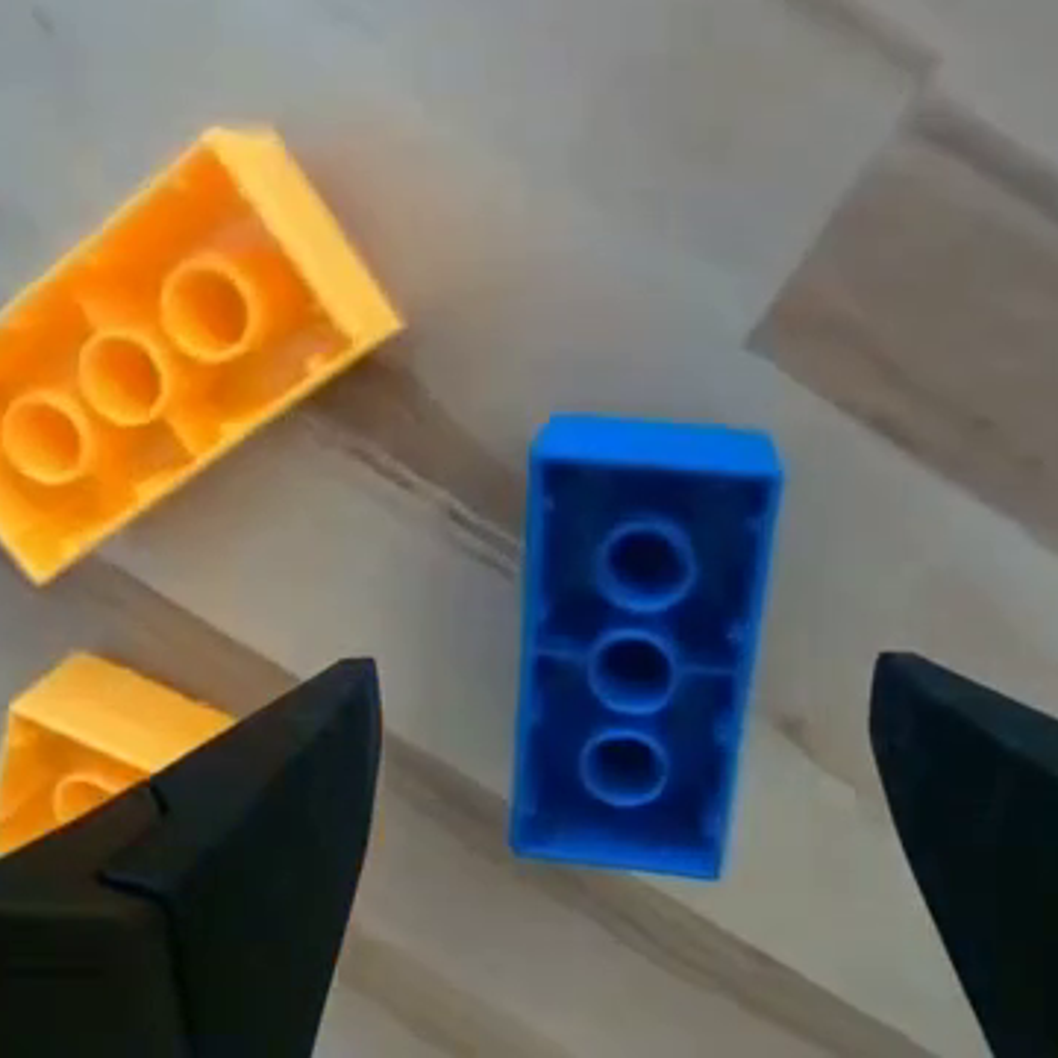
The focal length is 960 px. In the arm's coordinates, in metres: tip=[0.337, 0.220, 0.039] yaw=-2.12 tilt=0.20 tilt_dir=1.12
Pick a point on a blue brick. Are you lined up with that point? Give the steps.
Blue brick: at (648, 648)
Where the gripper would land: (648, 621)
Error right in the image ≈ 0.000 m
Error up in the image ≈ -0.005 m
Image right, in the arm's axes = (cos(yaw), sin(yaw)) = (cos(-2.12), sin(-2.12)) = (-0.522, -0.853)
Image up, in the arm's axes = (-sin(yaw), cos(yaw)) = (0.853, -0.522)
Move = error right × image right + error up × image up = 0.000 × (-0.522, -0.853) + (-0.005) × (0.853, -0.522) = (-0.004, 0.003) m
New position = tip + move = (0.337, 0.220) + (-0.004, 0.003) = (0.333, 0.223) m
Length of the move = √((-0.004)² + 0.003²) = 0.005 m
Lined up (within 0.02 m)? 0.005 < 0.02, so yes
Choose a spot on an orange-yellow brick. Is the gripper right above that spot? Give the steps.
Orange-yellow brick: at (145, 348)
Where the gripper would land: (648, 621)
Error right in the image ≈ -0.071 m
Error up in the image ≈ 0.033 m
Image right, in the arm's axes = (cos(yaw), sin(yaw)) = (cos(-2.12), sin(-2.12)) = (-0.522, -0.853)
Image up, in the arm's axes = (-sin(yaw), cos(yaw)) = (0.853, -0.522)
Move = error right × image right + error up × image up = -0.071 × (-0.522, -0.853) + 0.033 × (0.853, -0.522) = (0.065, 0.043) m
New position = tip + move = (0.337, 0.220) + (0.065, 0.043) = (0.402, 0.263) m
Length of the move = √(0.065² + 0.043²) = 0.078 m
Lined up (within 0.02 m)? 0.078 ≥ 0.02, so no
